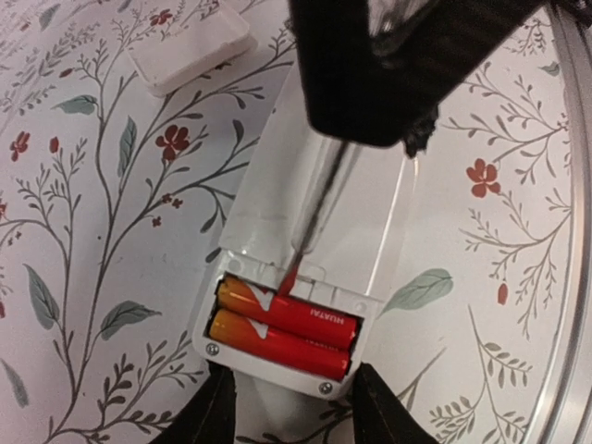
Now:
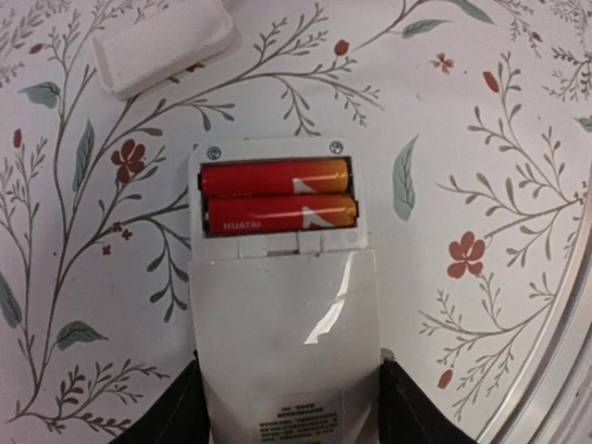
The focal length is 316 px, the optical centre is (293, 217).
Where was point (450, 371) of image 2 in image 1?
[504, 285]
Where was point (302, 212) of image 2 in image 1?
moved
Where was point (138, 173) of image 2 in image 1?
[183, 150]
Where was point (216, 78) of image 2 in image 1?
[243, 71]
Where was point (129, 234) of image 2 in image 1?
[180, 202]
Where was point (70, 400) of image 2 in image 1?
[116, 399]
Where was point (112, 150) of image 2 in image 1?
[156, 136]
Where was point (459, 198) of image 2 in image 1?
[462, 133]
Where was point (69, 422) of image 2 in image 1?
[115, 429]
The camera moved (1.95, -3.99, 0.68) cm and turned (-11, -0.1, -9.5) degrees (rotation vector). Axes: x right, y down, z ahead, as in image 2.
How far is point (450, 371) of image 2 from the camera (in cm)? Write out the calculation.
Same point in image 1: (504, 285)
Lens distortion: too large to triangulate
Depth by eye ≈ 10.3 cm
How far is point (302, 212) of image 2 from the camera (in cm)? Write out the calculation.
Same point in image 1: it moved, so can't triangulate
Depth by eye ≈ 8.8 cm
